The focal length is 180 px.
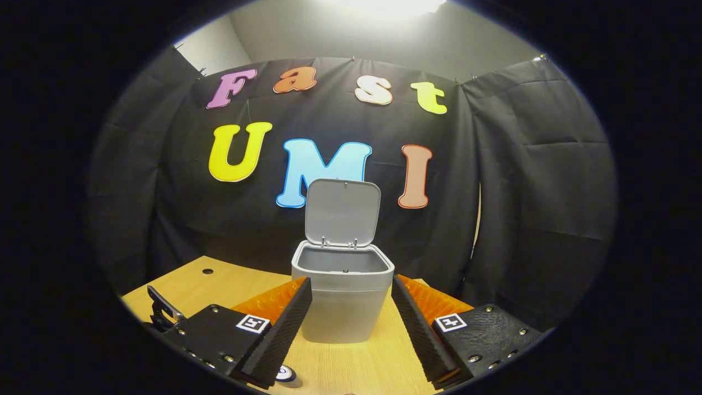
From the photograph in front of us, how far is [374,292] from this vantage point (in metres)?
0.278

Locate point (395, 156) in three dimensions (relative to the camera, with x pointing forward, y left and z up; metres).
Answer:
(0.697, -0.184, 0.193)

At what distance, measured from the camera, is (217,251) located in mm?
639

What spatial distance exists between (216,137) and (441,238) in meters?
1.205

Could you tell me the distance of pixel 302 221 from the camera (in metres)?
0.660

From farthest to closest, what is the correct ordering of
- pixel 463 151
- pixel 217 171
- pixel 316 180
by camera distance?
1. pixel 463 151
2. pixel 217 171
3. pixel 316 180

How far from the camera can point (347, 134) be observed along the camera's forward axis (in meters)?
0.682

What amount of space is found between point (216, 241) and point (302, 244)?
21.87 inches

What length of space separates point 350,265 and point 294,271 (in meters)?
0.228

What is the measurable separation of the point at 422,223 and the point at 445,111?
2.202ft

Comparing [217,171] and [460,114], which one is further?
[460,114]

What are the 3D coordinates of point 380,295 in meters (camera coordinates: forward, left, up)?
(0.282, -0.055, -0.208)

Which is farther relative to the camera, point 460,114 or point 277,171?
point 460,114

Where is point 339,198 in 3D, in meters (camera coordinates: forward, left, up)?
(0.451, 0.030, -0.002)

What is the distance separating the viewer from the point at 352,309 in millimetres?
277

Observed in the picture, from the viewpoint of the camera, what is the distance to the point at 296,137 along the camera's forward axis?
661mm

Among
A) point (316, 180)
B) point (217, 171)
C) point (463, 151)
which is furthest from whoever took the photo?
point (463, 151)

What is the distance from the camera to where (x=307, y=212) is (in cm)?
45.0

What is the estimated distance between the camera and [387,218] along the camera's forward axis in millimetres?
708

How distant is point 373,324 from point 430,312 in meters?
0.324

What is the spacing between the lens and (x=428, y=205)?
0.740 m

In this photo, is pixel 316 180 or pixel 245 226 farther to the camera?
pixel 245 226

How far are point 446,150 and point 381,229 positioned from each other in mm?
524
